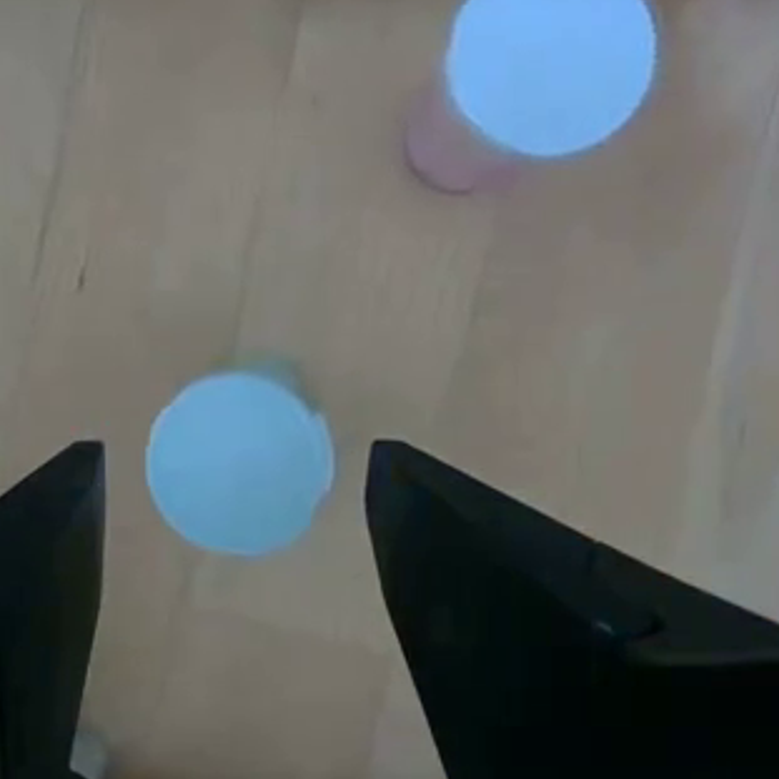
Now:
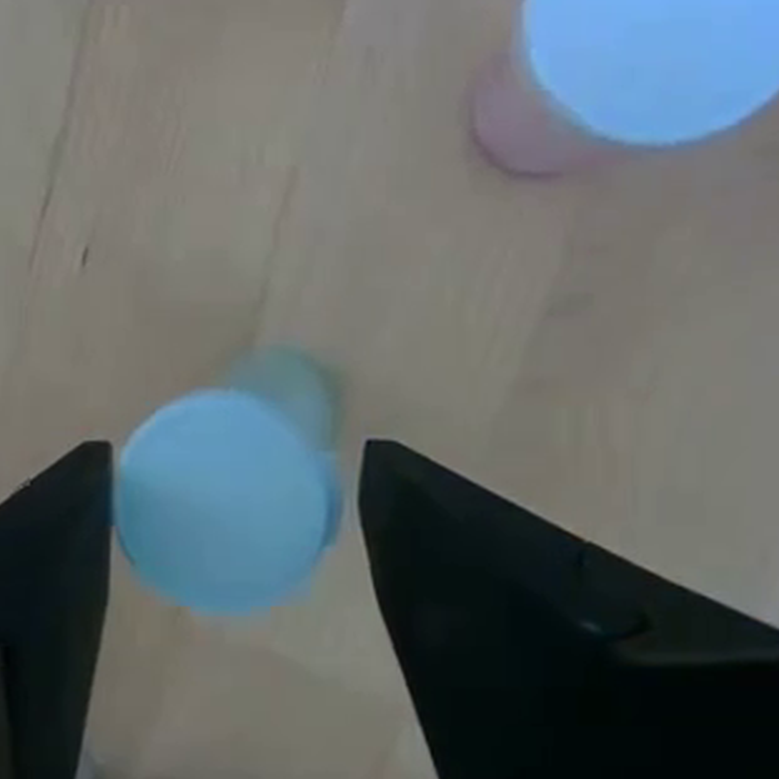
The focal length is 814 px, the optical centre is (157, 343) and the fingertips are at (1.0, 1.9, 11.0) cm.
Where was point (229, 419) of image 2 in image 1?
[240, 395]
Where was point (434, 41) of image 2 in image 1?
[369, 87]
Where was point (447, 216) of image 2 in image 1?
[390, 230]
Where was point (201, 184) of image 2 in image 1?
[181, 213]
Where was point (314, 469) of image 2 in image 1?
[315, 432]
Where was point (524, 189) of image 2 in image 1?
[453, 203]
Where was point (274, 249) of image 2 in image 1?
[247, 265]
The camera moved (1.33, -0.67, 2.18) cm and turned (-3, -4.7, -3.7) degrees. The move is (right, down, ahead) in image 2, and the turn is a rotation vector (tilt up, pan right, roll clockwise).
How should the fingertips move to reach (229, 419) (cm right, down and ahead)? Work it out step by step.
In image 1: (240, 395)
Lens distortion: small
With the camera's turn undone = (240, 395) rotated by (3, 4.7, 3.7) degrees = (306, 360)
Parallax in x = 306 - 229 = 77 px
Pixels from centre = 306 - 157 = 149 px
Depth = (focal length × move right - pixels from centre × move ahead) / parallax = (814 × 1.33 - 149 × 2.18) / 77 = (1082.62 - 324.82) / 77 = 757.8 / 77 = 9.8 cm
Right of the camera = (x - centre x) × depth / focal length = (229 - 157) × 9.8 / 814 = 0.9 cm
Down from the camera = (y - centre y) × depth / focal length = (419 - 343) × 9.8 / 814 = 0.9 cm
Offset = (right, down, depth) - fingertips = (0.9, 0.9, 9.8) - (1.0, 1.9, 11.0) = (-0.1, -1.0, -1.2) cm
Would closing now pinch that exact spot? maybe
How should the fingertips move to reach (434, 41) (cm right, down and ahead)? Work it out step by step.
In image 1: (369, 87)
Lens distortion: small
With the camera's turn undone = (369, 87) rotated by (3, 4.7, 3.7) degrees = (465, 49)
Parallax in x = 465 - 434 = 31 px
Pixels from centre = 465 - 157 = 308 px
Depth = (focal length × move right - pixels from centre × move ahead) / parallax = (814 × 1.33 - 308 × 2.18) / 31 = (1082.62 - 671.44) / 31 = 411.18 / 31 = 13.3 cm
Right of the camera = (x - centre x) × depth / focal length = (434 - 157) × 13.3 / 814 = 4.5 cm
Down from the camera = (y - centre y) × depth / focal length = (41 - 343) × 13.3 / 814 = -4.9 cm
Offset = (right, down, depth) - fingertips = (4.5, -4.9, 13.3) - (1.0, 1.9, 11.0) = (3.5, -6.8, 2.3) cm
Would closing now pinch that exact spot? no
